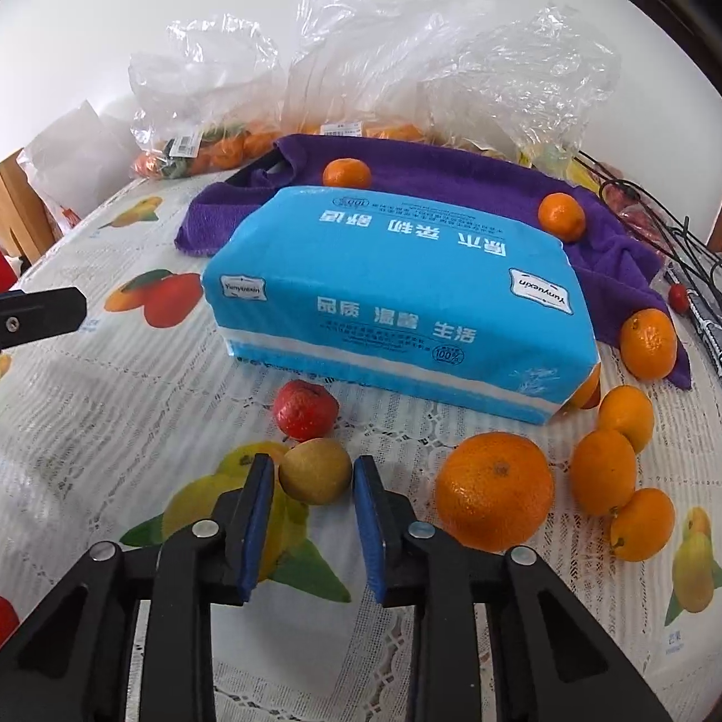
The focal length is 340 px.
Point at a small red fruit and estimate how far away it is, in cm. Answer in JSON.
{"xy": [305, 409], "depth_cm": 12.6}
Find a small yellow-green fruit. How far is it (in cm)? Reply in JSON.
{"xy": [315, 471], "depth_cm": 11.0}
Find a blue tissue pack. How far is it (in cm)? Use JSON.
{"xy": [396, 295], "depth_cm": 10.7}
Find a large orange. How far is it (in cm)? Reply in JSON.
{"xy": [496, 490], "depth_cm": 9.0}
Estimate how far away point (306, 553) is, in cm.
11.0
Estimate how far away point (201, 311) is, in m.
0.194
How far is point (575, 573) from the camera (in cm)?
9.1
